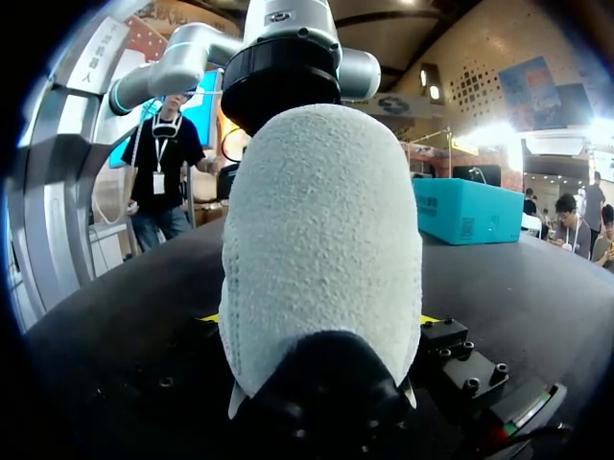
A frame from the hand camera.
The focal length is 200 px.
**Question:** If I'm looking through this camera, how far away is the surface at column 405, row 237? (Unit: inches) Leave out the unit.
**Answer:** 2.3

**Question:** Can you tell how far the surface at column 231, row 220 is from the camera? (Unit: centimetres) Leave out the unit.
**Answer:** 5.9

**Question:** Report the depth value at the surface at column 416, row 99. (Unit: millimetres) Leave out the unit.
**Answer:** 4638

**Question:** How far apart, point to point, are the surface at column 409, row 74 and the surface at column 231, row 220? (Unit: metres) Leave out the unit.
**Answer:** 7.369

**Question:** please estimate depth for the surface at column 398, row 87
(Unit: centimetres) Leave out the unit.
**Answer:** 483.9

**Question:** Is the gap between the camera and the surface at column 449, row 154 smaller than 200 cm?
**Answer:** no

